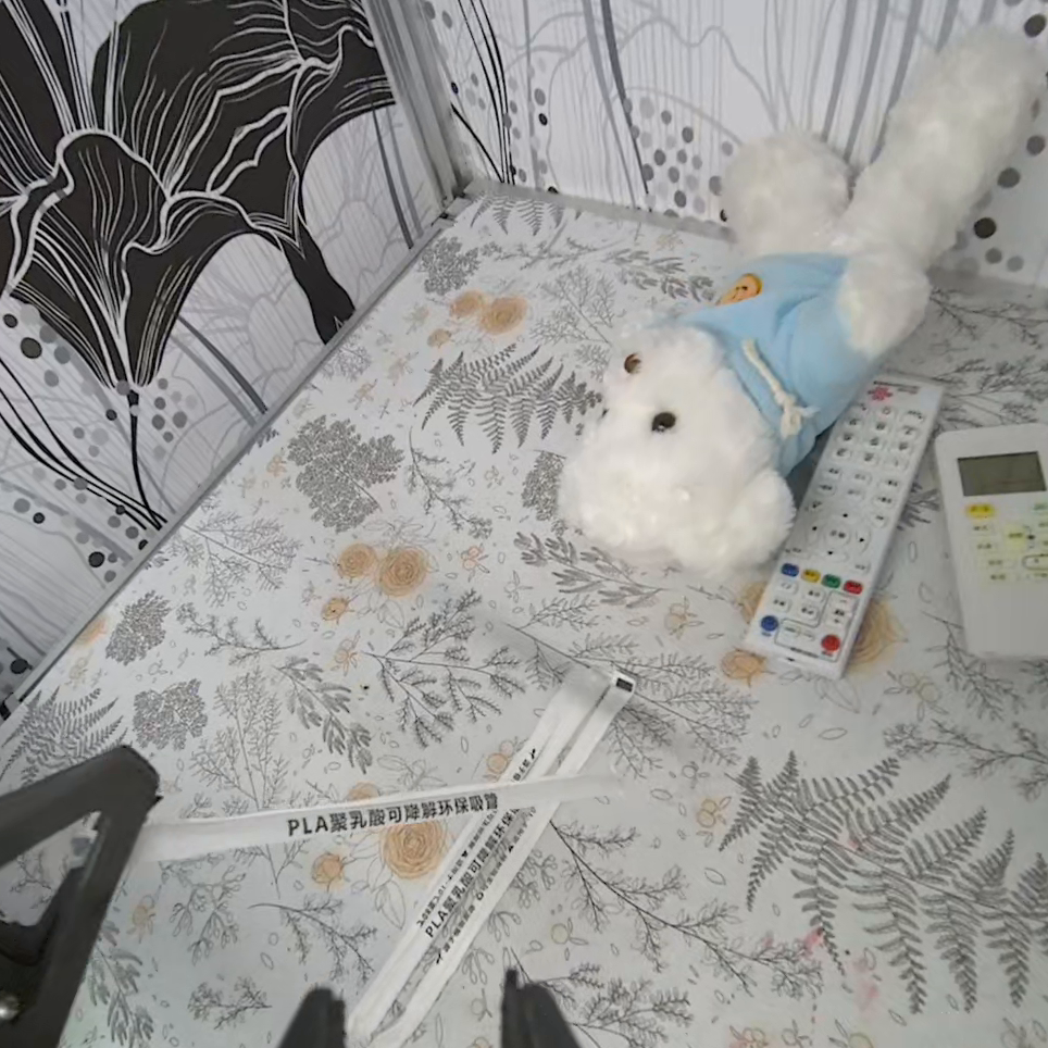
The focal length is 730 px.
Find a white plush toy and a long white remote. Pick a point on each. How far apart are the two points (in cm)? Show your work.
White plush toy: pixel (727, 388), depth ≈ 38.1 cm
Long white remote: pixel (807, 624), depth ≈ 38.7 cm
Difference in the image plane ≈ 12.3 cm
Depth difference = 38.7 − 38.1 = 0.6 cm
Distance = √(difference in the image plane² + depth difference²) = √(12.3² + 0.6²) = 12.3 cm
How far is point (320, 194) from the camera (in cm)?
68.4
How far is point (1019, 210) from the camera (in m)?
0.448
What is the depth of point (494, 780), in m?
0.427
